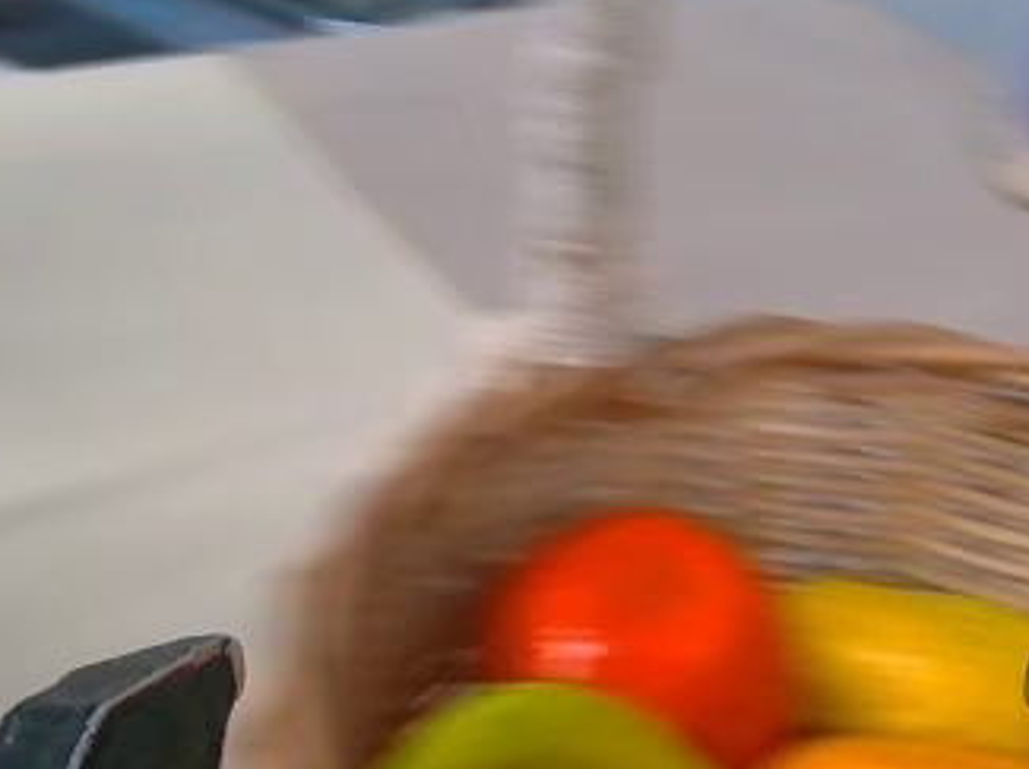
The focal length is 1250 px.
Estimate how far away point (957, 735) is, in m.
0.252
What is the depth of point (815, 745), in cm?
24.2
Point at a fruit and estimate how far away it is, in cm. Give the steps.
Pixel: (644, 609)
Edge pixels: (513, 570), (783, 672)
Span in the image = √((783 - 513)² + (672 - 570)²) = 289 px
Real span ≈ 5.7 cm
Depth = focal length · real span / span in the image = 1250 · 5.7 / 289 = 24.7 cm
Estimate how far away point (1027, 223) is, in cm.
56.7
